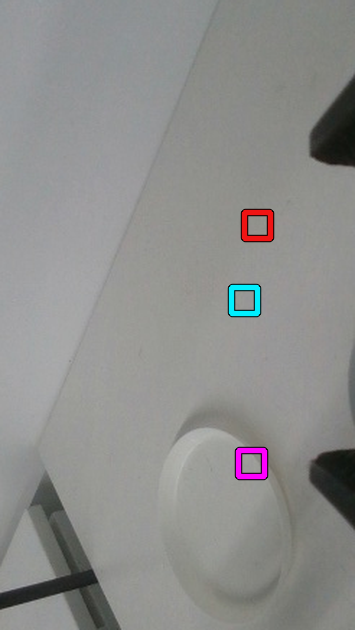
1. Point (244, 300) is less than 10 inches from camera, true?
no
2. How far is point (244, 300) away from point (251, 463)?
6.0 inches
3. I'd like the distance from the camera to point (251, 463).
23.7 inches
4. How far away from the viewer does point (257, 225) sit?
23.9 inches
